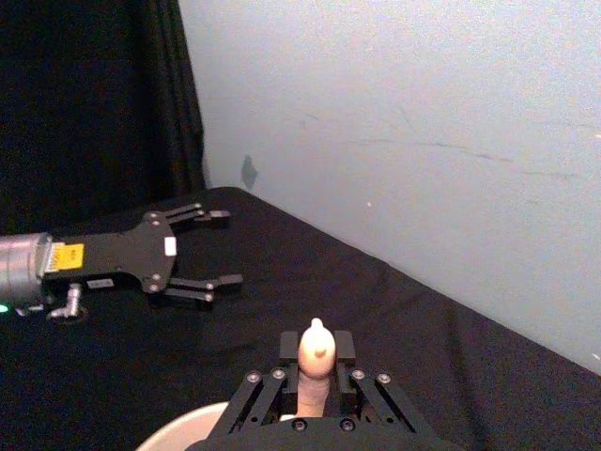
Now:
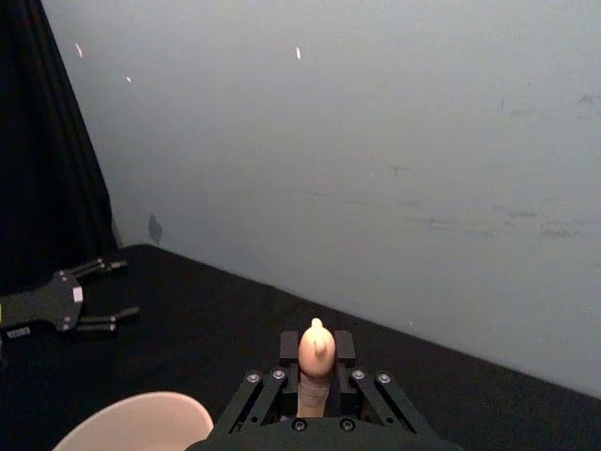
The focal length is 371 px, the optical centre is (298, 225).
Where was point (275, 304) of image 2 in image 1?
[392, 288]
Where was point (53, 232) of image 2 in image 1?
[146, 163]
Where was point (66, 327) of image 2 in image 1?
[154, 288]
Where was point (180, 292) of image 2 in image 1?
[275, 251]
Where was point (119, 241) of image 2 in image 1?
[208, 181]
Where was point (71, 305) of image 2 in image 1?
[162, 260]
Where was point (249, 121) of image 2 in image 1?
[399, 46]
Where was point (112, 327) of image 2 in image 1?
[208, 297]
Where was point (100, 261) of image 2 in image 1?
[197, 206]
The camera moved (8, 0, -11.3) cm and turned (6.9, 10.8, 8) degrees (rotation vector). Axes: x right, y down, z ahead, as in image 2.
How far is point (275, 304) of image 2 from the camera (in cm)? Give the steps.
Same point in image 1: (392, 288)
Lens distortion: small
Corrected for the turn = (392, 288) rotated by (-6.9, -10.8, -8) degrees = (333, 323)
Shift in x = 333 - 275 = 58 px
Pixels from centre = 333 - 298 = 35 px
Depth = (focal length * move right - pixels from centre * move ahead) / shift = (371 * 8 - 35 * (-11.3)) / 58 = (2968 - (-395.5)) / 58 = 3363.5 / 58 = 58.0 cm
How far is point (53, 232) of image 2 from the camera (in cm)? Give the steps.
Same point in image 1: (146, 163)
Lens distortion: small
Corrected for the turn = (146, 163) rotated by (-6.9, -10.8, -8) degrees = (54, 233)
Shift in x = 54 - 53 = 1 px, too small to triangulate
Depth by eye ~ 93.2 cm
